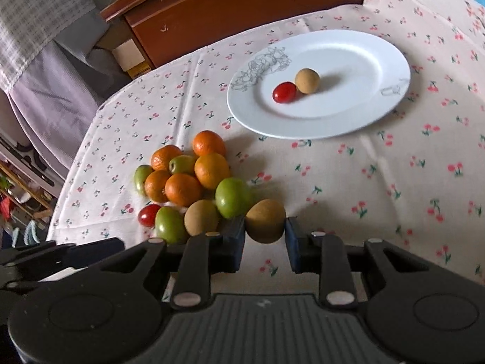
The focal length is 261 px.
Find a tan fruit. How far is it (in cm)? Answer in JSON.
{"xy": [266, 221], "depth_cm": 13.6}
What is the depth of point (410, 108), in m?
0.215
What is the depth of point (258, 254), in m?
0.177
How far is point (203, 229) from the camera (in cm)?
18.5
